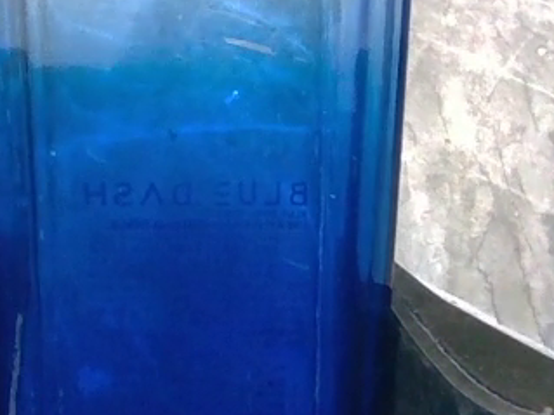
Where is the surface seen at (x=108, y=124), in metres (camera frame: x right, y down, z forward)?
(-0.022, -0.011, 0.095)

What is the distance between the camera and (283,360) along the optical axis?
10.5 centimetres

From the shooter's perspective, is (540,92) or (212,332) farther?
(540,92)

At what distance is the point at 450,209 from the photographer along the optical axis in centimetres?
25.8

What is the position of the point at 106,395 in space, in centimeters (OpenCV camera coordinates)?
(-2.4, 2.6, 10.4)

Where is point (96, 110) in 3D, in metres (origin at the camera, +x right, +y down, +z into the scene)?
(-0.023, -0.012, 0.095)

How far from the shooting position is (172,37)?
0.305 ft

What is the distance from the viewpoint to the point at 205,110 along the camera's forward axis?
9.6 cm

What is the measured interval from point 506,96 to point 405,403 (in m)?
0.187

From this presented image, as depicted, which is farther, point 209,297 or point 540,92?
point 540,92

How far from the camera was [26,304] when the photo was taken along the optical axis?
0.329 feet

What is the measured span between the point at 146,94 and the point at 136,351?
0.035 m

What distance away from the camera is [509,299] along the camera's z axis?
0.820 feet

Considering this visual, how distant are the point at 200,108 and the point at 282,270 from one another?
24 mm

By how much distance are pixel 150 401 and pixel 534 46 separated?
0.679ft

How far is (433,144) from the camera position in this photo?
26.3 centimetres

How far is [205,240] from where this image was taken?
0.100 metres

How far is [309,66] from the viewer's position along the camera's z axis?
0.096 metres

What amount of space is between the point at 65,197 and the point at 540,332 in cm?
19.0
